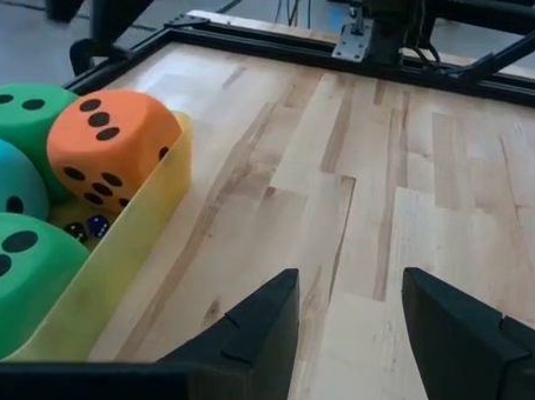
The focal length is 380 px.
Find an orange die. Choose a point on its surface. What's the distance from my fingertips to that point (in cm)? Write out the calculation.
Where the fingertips would meet: at (354, 282), depth ≈ 11.0 cm
Orange die: at (116, 131), depth ≈ 29.2 cm
Forward = object depth - fingertip depth = 29.2 - 11.0 = 18.2 cm
Right of the fingertips ≈ -16.7 cm
Down from the fingertips ≈ -8.4 cm
Total distance = √(forward² + right² + down²) = √(18.2² + (-16.7)² + (-8.4)²) = 26.1 cm
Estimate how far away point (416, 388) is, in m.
0.26
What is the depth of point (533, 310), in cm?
31.6
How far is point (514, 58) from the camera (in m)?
0.57
